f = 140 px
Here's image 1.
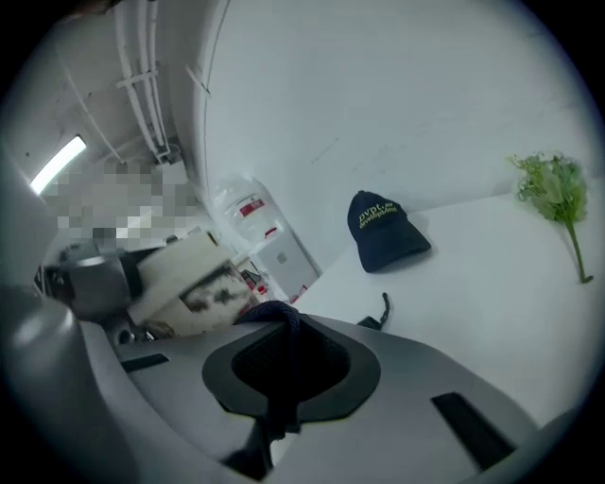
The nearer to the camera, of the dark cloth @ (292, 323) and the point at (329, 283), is the dark cloth @ (292, 323).
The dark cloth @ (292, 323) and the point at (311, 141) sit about 583 mm from each other.
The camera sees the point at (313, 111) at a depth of 390 mm.
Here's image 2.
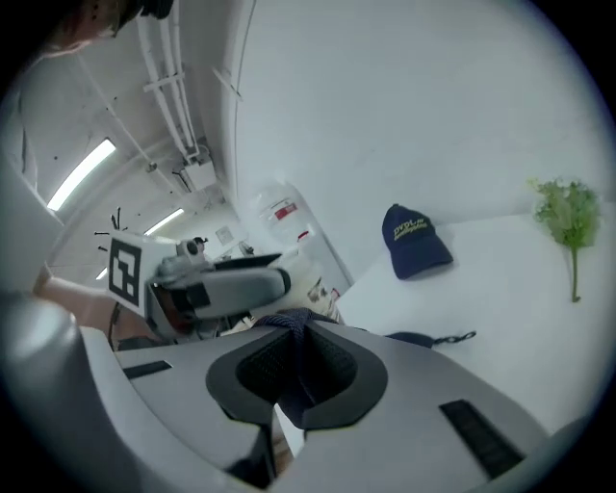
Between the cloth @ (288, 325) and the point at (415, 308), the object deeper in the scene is the point at (415, 308).
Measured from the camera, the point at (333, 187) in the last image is 689 mm away.
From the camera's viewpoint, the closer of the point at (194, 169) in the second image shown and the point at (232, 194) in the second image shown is the point at (194, 169) in the second image shown.
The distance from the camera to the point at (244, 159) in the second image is 1411 mm.
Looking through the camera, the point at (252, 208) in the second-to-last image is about 866 mm away.
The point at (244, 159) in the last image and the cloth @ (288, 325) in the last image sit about 1797 mm from each other.
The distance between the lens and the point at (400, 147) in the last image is 350 mm.
